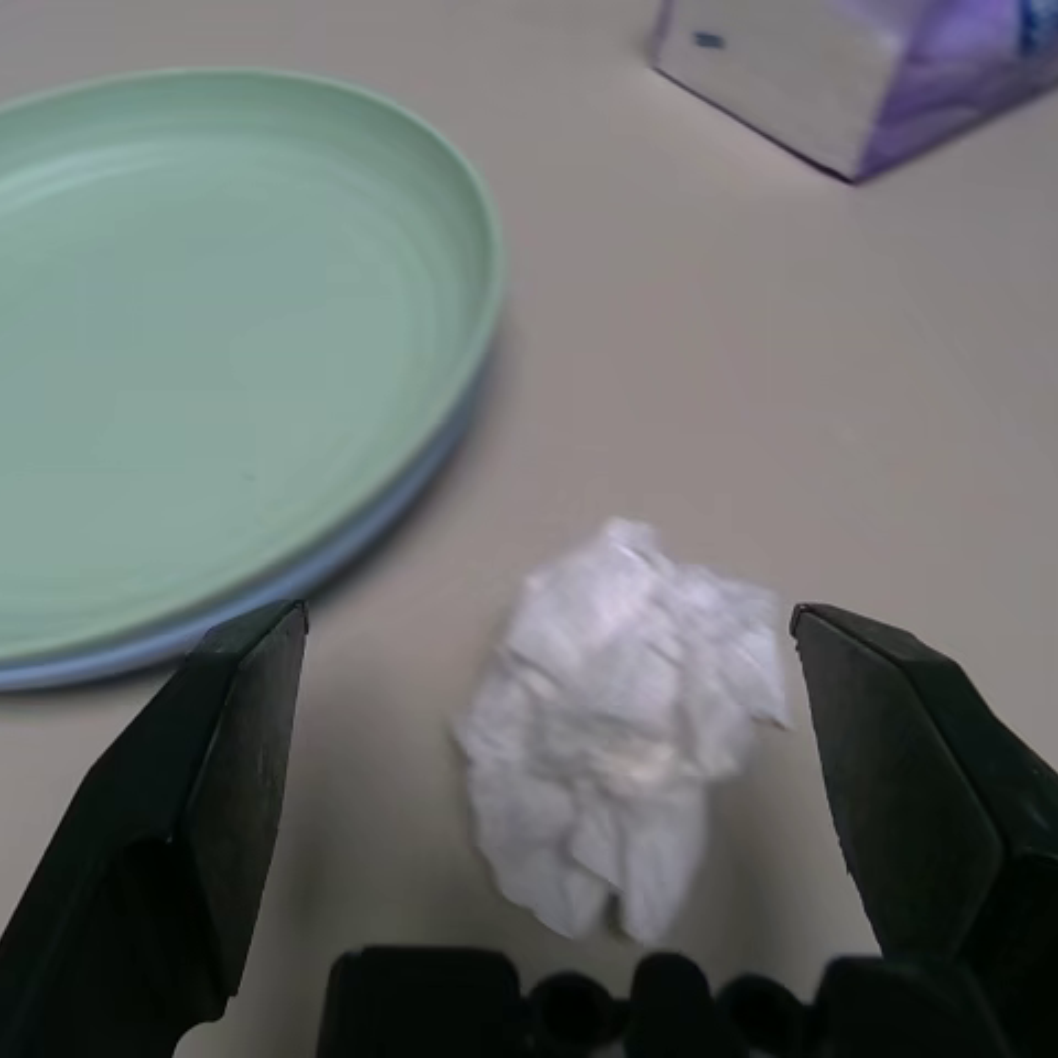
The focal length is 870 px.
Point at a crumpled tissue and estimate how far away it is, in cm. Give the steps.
Location: (633, 737)
Edges: (520, 905), (701, 567)
Apparent size = sqrt((701 - 520)^2 + (905 - 567)^2) = 383 px
Real size: about 6.8 cm
Distance = focal length * real size / apparent size = 870 * 6.8 / 383 = 15.4 cm
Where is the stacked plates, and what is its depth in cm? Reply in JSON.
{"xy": [95, 397], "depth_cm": 20.7}
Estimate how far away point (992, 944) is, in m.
0.075
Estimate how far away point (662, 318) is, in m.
0.235
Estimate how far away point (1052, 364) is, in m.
0.222
